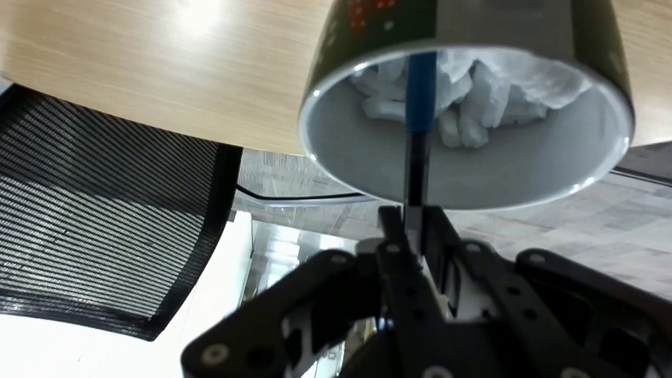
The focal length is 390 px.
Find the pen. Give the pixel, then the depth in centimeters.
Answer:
(420,97), 16.4 centimeters

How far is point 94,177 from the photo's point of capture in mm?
496

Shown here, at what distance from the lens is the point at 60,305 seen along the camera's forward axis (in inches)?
21.46

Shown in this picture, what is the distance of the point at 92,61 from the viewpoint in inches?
11.59

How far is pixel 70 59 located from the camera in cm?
29.6

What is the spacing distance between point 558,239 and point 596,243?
231 millimetres

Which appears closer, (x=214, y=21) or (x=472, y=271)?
(x=472, y=271)

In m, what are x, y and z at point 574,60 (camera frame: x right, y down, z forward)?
(0.065, -0.036, 0.106)

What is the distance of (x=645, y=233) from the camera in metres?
2.29

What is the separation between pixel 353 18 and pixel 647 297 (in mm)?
121

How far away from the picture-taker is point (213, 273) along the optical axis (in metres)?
3.25

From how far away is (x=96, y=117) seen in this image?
1.536ft

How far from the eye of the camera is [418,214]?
0.17 metres

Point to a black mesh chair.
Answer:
(100, 210)

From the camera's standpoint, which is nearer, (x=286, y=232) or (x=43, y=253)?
(x=43, y=253)

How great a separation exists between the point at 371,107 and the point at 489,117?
0.06 meters

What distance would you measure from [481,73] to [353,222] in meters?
3.08

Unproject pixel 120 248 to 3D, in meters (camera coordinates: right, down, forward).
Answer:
(-0.322, 0.085, 0.567)

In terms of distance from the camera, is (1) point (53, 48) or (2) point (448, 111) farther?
(1) point (53, 48)
